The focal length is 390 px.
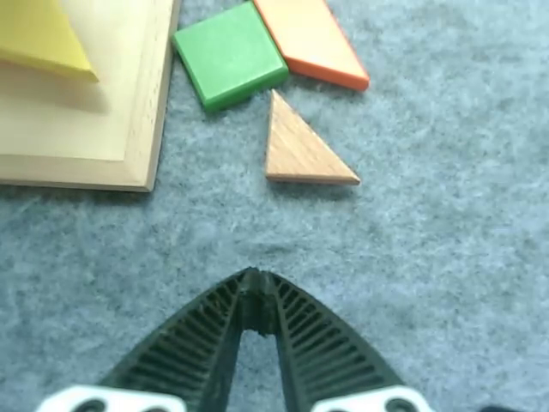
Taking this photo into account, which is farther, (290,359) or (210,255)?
(210,255)

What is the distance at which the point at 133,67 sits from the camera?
0.506 feet

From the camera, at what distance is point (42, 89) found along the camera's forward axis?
0.516ft

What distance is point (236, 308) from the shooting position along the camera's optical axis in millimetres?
107

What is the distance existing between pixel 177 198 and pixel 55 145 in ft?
0.170

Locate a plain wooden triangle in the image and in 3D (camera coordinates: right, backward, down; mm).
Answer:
(295, 146), at (5, -144, -22)

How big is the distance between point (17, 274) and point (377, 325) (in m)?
0.135

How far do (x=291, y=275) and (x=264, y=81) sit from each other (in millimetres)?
76

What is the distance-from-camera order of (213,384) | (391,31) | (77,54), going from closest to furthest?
(213,384) → (77,54) → (391,31)

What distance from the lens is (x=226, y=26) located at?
0.156 metres

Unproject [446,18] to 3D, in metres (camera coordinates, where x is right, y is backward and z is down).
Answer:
(0.070, -0.166, -0.080)

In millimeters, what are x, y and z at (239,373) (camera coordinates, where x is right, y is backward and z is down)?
(-15, -138, 59)

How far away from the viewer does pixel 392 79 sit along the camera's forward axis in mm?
160

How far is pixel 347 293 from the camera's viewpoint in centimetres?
14.3

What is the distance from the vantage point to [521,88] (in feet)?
0.519

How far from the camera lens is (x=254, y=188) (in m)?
0.151

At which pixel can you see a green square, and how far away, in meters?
(230, 53), 0.153 meters

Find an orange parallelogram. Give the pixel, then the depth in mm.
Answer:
(309, 39), 154 mm

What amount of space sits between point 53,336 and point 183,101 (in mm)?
101

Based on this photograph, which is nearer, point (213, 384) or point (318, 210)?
point (213, 384)
